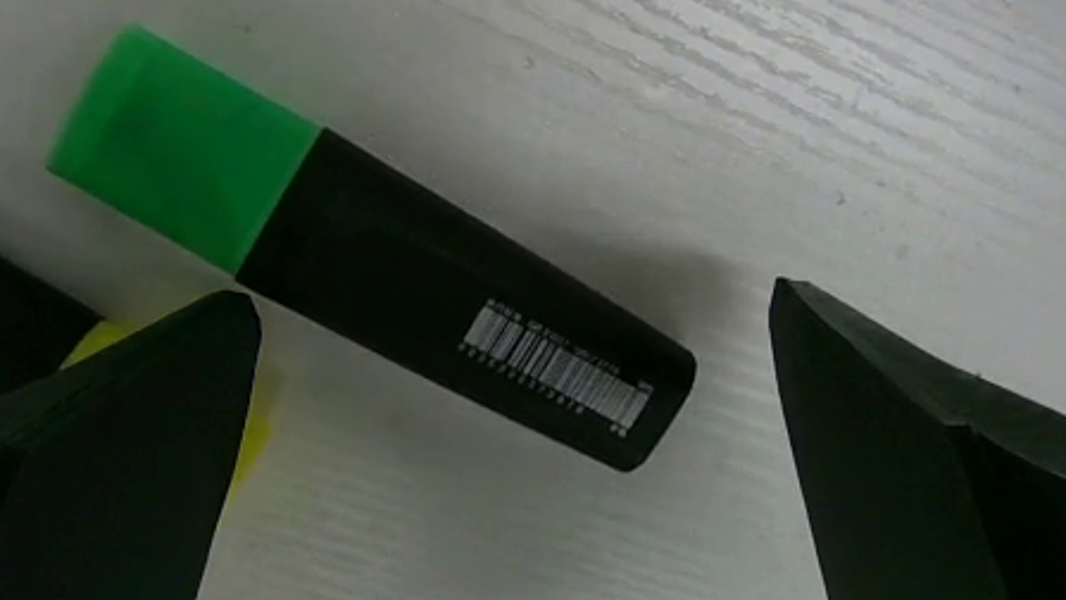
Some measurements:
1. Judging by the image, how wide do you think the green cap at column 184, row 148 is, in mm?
roughly 31 mm
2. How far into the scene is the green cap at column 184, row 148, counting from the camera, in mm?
roughly 137 mm
